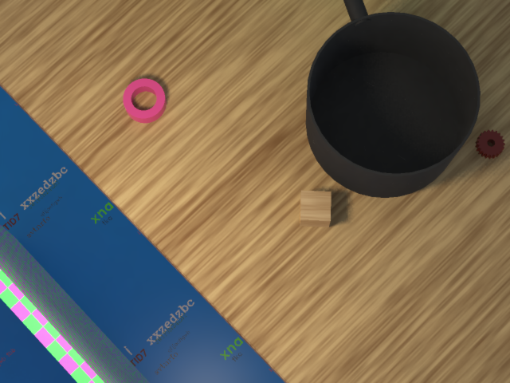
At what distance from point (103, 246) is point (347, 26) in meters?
1.081

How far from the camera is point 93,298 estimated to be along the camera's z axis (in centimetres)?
214.4

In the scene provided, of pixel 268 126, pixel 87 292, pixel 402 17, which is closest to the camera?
pixel 402 17

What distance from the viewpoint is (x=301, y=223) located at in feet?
4.150

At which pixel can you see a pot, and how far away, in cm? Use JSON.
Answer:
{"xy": [390, 102], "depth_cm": 131.6}

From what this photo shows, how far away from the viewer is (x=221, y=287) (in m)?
1.265

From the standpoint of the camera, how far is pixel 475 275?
4.152 feet

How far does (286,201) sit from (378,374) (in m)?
0.237

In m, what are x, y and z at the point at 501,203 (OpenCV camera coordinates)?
(0.304, 0.014, 1.287)

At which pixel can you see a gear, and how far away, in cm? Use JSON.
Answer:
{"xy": [492, 139], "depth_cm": 129.4}

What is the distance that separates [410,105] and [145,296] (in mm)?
984

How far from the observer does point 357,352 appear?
124.4 centimetres

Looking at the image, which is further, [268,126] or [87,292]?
[87,292]

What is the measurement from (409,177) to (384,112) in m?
0.149

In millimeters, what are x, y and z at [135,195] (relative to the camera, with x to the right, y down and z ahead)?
(-148, 5, 1294)

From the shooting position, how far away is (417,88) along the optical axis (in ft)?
4.333

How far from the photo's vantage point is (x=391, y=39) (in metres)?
1.294

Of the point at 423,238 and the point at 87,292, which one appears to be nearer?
the point at 423,238

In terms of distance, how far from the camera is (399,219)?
1283 mm
